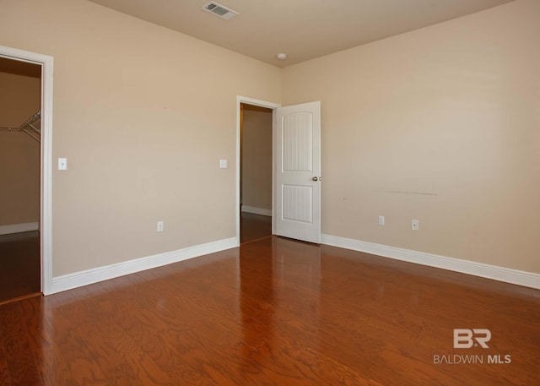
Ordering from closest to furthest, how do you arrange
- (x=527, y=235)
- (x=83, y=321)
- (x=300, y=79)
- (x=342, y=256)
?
1. (x=83, y=321)
2. (x=527, y=235)
3. (x=342, y=256)
4. (x=300, y=79)

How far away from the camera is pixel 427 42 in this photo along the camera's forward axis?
11.4ft

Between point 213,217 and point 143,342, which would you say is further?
point 213,217

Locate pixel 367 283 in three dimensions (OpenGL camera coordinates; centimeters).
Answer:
(97, -90, -302)

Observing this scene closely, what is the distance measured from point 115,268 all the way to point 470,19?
14.8 ft

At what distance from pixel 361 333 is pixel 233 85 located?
3.46 m

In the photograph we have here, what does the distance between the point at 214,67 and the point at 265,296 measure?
2967mm

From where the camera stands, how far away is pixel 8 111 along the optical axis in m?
4.96

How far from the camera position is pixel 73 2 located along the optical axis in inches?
110

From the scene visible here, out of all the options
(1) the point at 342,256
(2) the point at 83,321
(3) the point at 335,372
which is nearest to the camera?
(3) the point at 335,372

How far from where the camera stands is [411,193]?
3.69 meters

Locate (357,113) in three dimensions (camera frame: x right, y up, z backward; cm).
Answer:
(119, 108, -414)

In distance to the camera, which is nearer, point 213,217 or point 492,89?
point 492,89

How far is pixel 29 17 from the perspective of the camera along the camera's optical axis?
256cm

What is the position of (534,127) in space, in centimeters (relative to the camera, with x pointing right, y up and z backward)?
(249, 61, -287)

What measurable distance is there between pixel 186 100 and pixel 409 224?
312 cm

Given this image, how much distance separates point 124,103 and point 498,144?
3842 mm

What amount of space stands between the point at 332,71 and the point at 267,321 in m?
3.54

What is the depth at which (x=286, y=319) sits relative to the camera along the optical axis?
7.50 ft

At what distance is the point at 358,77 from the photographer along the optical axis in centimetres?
409

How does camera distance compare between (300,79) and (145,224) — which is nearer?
(145,224)

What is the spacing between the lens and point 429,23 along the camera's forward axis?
336 cm

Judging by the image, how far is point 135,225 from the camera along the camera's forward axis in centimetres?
332
